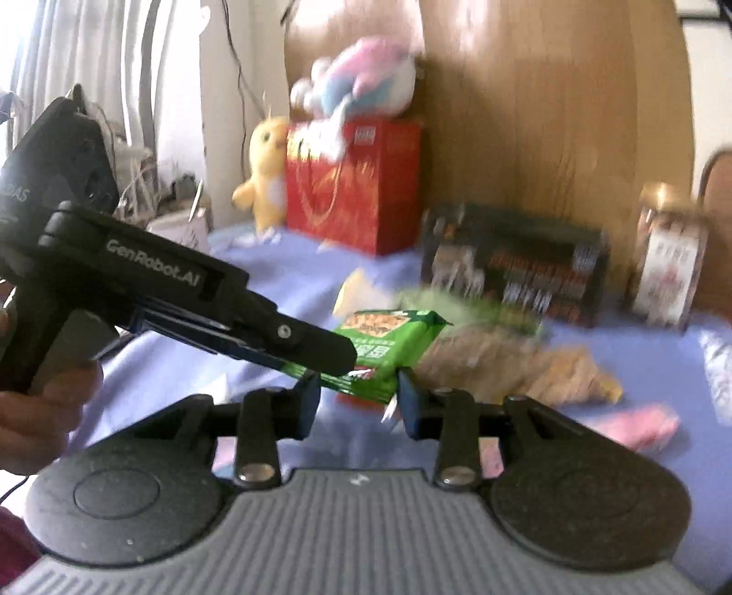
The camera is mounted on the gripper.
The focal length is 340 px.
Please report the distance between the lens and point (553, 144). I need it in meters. 0.370 metres.
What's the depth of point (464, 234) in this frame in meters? 0.330 metres.
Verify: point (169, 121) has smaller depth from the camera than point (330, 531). No.
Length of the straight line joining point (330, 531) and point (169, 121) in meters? 1.049 metres.
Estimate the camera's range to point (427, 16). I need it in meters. 0.396 metres.
